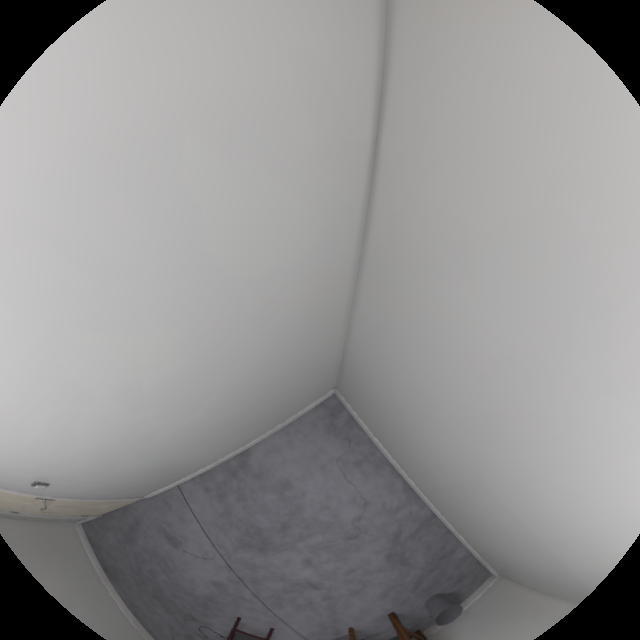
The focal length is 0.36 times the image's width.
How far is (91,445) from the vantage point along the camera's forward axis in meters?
0.41

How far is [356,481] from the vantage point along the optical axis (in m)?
1.37

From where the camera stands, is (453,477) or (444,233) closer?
(444,233)

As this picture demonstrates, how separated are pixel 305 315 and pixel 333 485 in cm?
138.6

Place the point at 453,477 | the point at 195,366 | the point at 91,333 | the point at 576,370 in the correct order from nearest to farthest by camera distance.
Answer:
the point at 576,370, the point at 91,333, the point at 195,366, the point at 453,477

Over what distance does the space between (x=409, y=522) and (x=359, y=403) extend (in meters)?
1.08

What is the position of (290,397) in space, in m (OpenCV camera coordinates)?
(-0.157, 0.412, 1.182)

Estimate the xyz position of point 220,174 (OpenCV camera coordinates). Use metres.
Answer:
(-0.137, -0.200, 0.256)

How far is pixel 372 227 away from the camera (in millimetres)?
511

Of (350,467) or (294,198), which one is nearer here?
(294,198)

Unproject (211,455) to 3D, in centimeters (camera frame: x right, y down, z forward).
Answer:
(-68.3, 85.3, 117.8)

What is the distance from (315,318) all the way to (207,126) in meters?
0.59

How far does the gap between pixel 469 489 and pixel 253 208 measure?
3.963 ft

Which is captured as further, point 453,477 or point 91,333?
point 453,477

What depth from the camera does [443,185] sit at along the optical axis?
0.30 metres

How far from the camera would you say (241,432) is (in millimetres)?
1153

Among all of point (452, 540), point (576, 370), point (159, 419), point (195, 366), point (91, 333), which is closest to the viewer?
point (576, 370)

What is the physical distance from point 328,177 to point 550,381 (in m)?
0.56

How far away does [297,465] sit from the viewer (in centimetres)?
144.6

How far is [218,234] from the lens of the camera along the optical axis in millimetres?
326

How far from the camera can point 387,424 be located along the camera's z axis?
44.20 inches

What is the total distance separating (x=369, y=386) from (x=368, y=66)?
114.2 cm

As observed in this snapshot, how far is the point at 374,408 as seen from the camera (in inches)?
46.10
